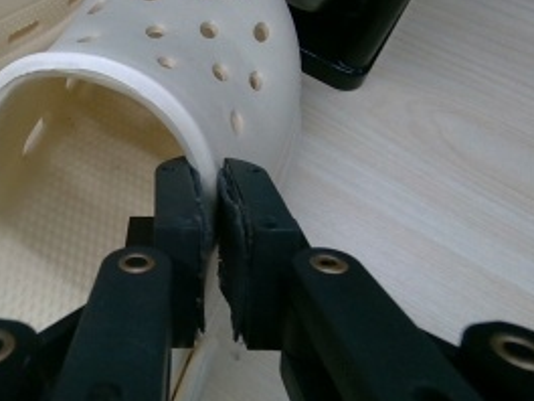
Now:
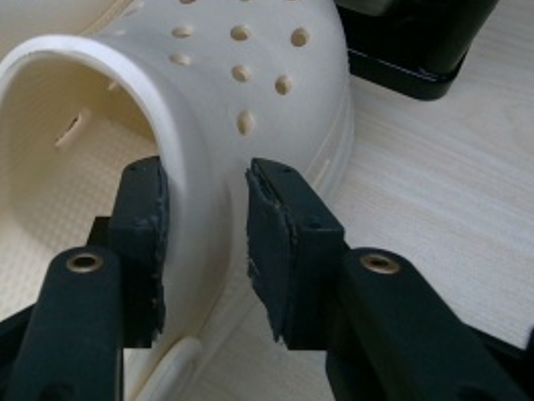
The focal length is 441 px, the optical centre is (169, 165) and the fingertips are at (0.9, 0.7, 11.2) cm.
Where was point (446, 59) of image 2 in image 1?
[362, 55]
